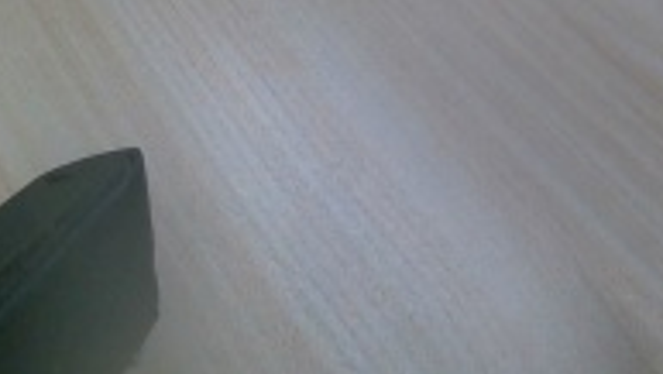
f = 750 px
Question: Check whether the spot at pixel x=39, y=25 lies at a greater depth than the spot at pixel x=290, y=293. Return JSON.
Answer: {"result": true}

Question: quick check: the spot at pixel x=173, y=221 or the spot at pixel x=101, y=276 closer to cam? Return JSON.
Answer: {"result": "spot at pixel x=101, y=276"}

Question: How far does the spot at pixel x=448, y=22 lie from the point of view of this shot? In centimeters, please. Return JSON.
Answer: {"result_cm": 16.0}

